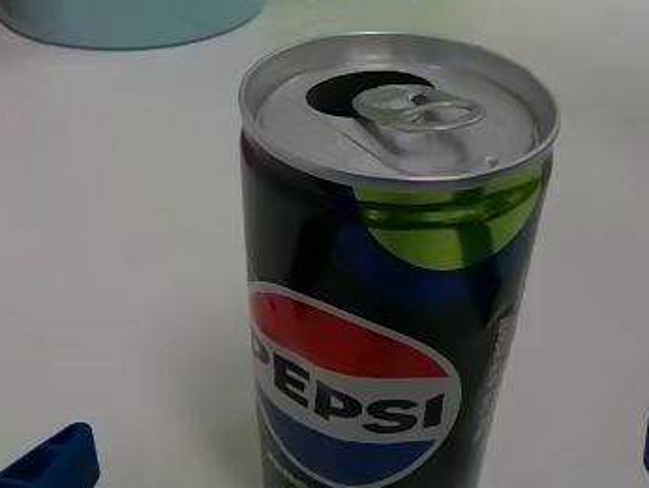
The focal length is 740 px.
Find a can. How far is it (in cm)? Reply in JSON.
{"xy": [391, 229], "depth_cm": 10.6}
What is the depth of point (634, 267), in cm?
25.4
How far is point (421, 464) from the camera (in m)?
0.14
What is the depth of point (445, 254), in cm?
10.9
